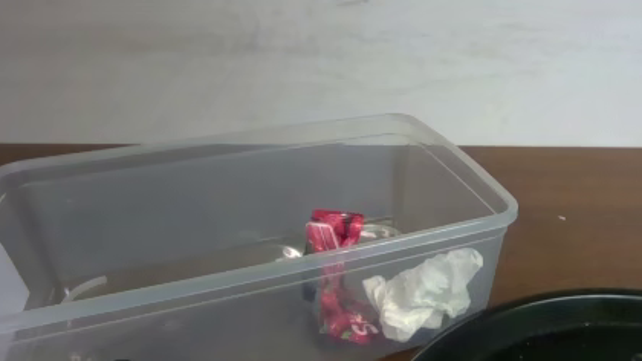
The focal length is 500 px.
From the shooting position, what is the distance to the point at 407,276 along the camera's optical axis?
0.903 feet

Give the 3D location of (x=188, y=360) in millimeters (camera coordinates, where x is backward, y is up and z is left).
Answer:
(-263, -93, 68)

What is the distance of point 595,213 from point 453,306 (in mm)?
239

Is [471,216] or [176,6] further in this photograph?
[176,6]

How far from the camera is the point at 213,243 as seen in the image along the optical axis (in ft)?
1.410

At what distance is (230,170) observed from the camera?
0.407m

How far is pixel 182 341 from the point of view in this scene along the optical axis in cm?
25.5

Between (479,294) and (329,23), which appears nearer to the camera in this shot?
(479,294)

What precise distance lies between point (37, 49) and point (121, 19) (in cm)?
10.8

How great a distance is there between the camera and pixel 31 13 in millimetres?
588

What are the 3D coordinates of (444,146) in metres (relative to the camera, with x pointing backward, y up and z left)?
(-0.363, 0.025, -0.092)

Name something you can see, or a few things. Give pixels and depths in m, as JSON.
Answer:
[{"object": "pale wall", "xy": [353, 25], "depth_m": 0.554}]

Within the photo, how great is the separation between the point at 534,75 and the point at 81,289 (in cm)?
49.9

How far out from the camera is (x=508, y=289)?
36.5 cm

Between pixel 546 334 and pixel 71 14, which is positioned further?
pixel 71 14

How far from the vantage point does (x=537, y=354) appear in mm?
297

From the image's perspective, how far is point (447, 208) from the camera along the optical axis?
0.362 metres

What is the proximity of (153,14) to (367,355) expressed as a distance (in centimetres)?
44.7
